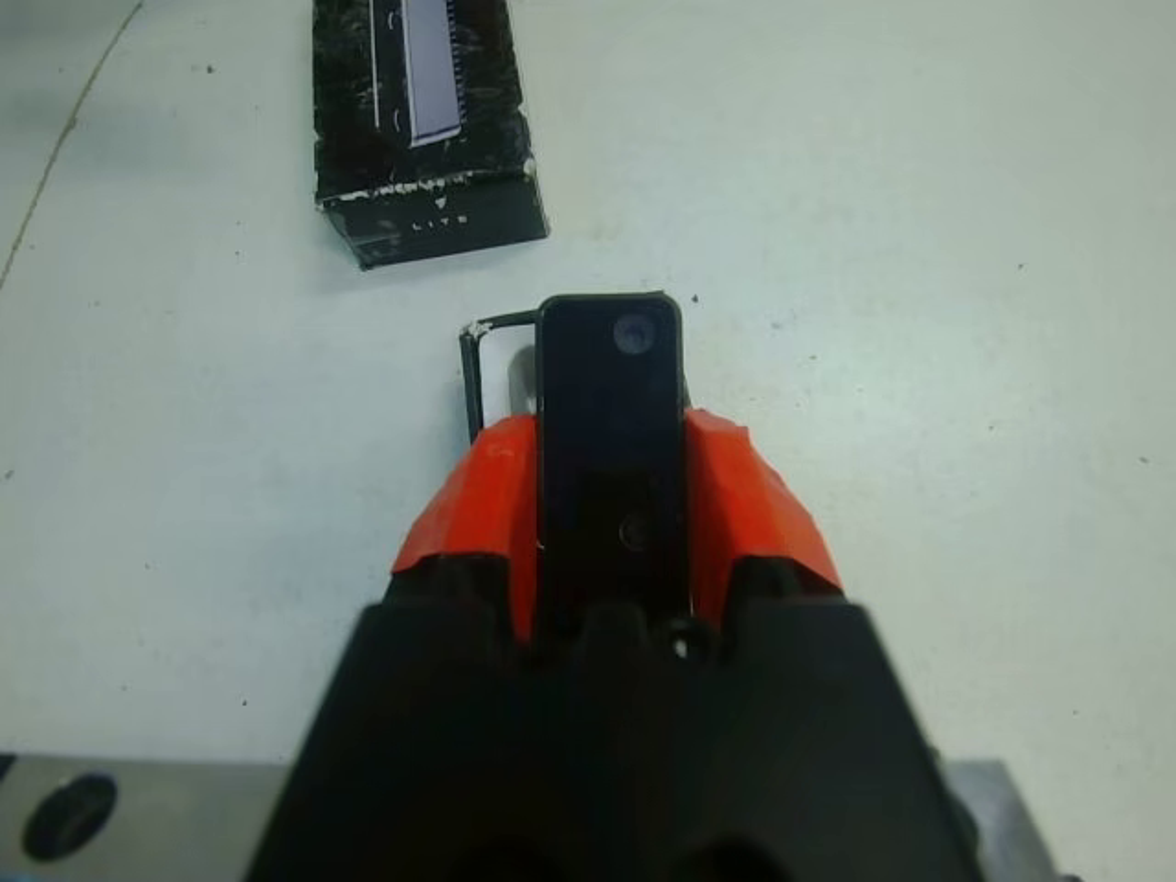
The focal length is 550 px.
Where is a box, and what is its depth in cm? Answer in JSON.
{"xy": [423, 151], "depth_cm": 13.8}
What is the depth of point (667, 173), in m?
0.163
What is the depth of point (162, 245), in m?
0.163
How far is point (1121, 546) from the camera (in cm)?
13.0
